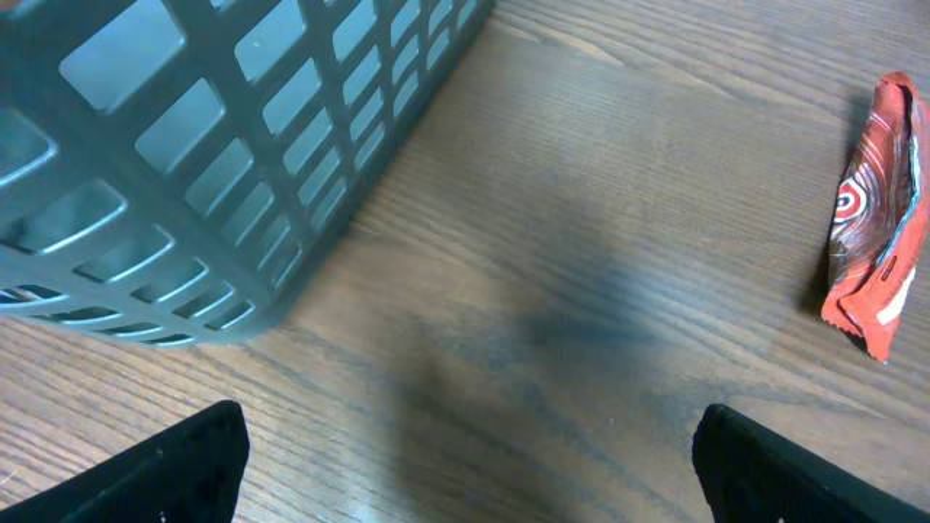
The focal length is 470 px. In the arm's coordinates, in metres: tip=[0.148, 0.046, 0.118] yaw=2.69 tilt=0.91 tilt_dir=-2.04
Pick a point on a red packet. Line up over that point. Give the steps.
Red packet: pixel (882, 204)
Where the gripper would land: (458, 464)
Error right in the picture ≈ 0.215 m
Error up in the picture ≈ 0.123 m
Picture right, in the arm's axes = (cos(yaw), sin(yaw)) = (cos(2.69), sin(2.69)) = (-0.900, 0.436)
Picture up, in the arm's axes = (-sin(yaw), cos(yaw)) = (-0.436, -0.900)
Move = error right × picture right + error up × picture up = 0.215 × (-0.900, 0.436) + 0.123 × (-0.436, -0.900) = (-0.247, -0.017) m
Target = tip + move = (0.148, 0.046) + (-0.247, -0.017) = (-0.099, 0.029) m
Length of the move = √((-0.247)² + (-0.017)²) = 0.248 m
Lined up before moving (within 0.02 m)? 0.248 ≥ 0.02, so no
